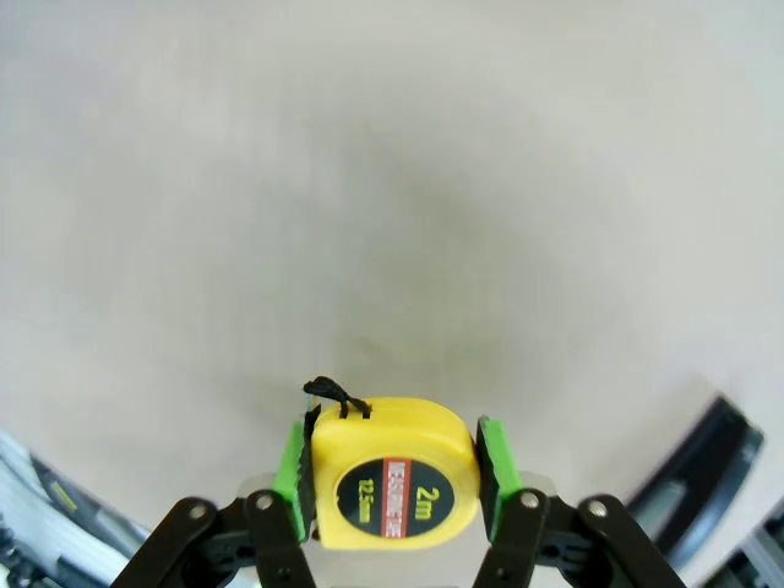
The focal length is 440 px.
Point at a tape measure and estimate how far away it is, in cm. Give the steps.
Position in the image: (396, 471)
Endpoints: (312, 468), (478, 468)
Span in the image = 478 - 312 = 166 px
Actual span ~ 4.8 cm
Depth = focal length * actual span / span in the image = 440 * 4.8 / 166 = 12.7 cm
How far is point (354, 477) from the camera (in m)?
0.121
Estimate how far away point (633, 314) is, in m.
0.182
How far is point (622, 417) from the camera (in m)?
0.202
